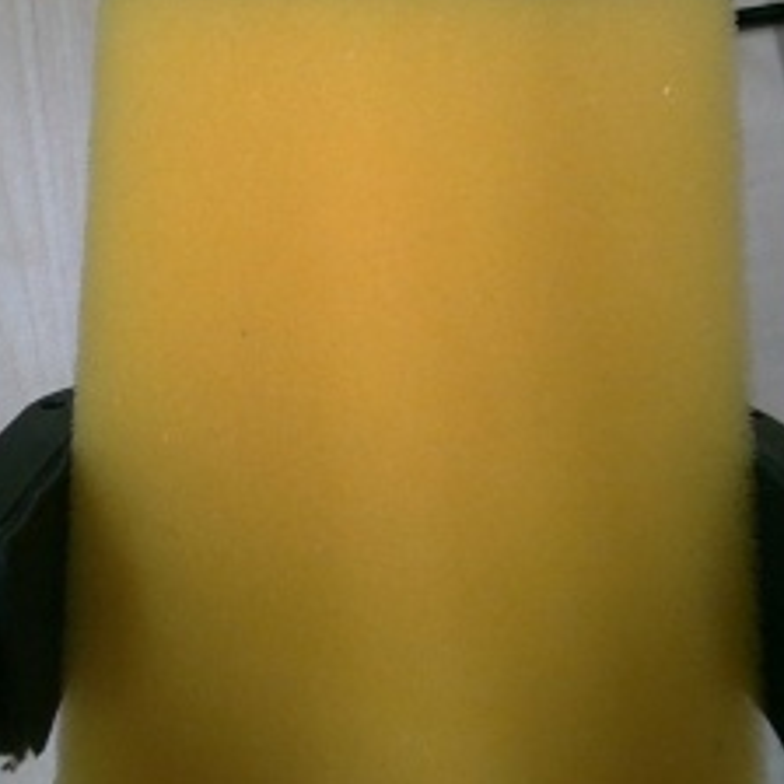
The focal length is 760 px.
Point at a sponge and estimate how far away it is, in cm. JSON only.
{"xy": [411, 386], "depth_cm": 7.1}
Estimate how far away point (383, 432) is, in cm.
7.1
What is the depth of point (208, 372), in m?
0.072
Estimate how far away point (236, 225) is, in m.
0.073
